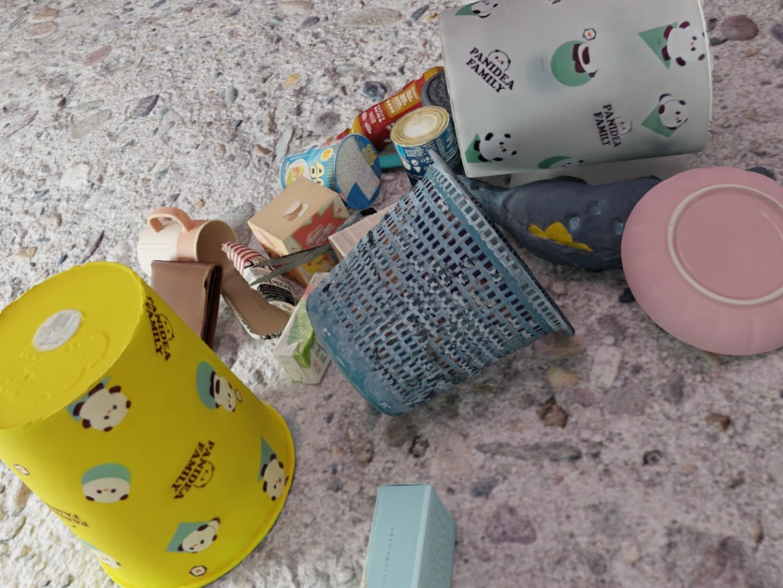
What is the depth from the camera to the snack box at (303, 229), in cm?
104.9
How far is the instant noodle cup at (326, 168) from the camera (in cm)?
113.2
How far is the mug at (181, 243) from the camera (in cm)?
111.0
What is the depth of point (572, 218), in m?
0.86
